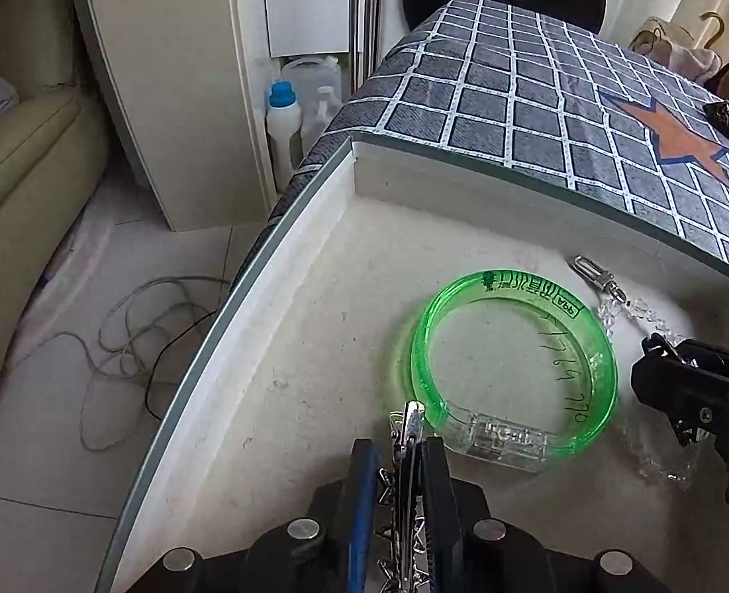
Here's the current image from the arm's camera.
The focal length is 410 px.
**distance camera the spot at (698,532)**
Roughly 10.0 cm.

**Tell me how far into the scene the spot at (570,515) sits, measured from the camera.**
Maybe 11.1 cm.

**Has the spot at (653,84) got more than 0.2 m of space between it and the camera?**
yep

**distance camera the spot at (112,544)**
Approximately 8.2 cm.

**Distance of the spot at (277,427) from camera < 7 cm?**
nope

